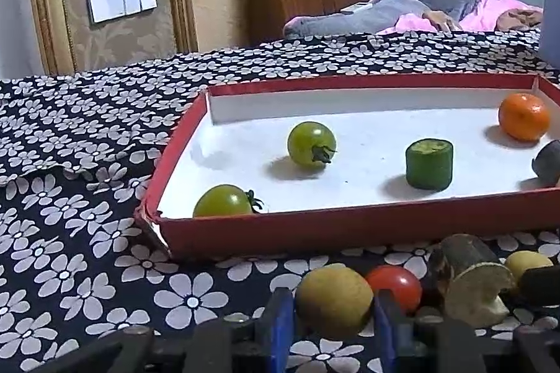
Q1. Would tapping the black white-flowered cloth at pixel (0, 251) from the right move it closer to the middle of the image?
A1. No.

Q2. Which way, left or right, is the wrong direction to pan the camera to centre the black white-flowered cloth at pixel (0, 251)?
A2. Right.

